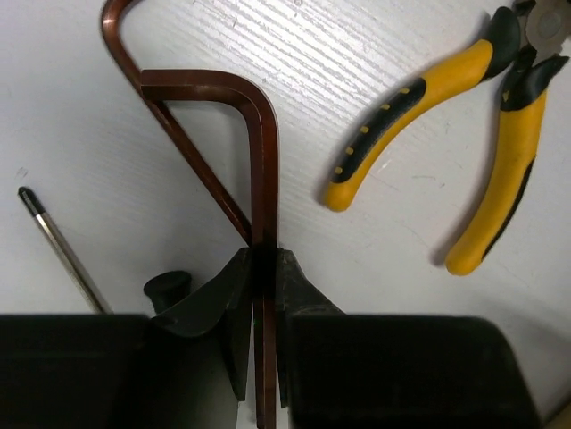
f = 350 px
Comparing how far point <294, 83> and point <228, 366> are from the camera, the nearer is point <228, 366>.
The actual distance between point <398, 122> and point <228, 366> is close to 103 mm.
Point <257, 92> is at a depth of 124 mm.
In this image, the depth of point <293, 99> is roughly 136 mm.
Going straight from point <248, 38> to point <257, 92> covers 22 mm.
The distance from point <294, 83> to point <318, 164> is 33 mm.
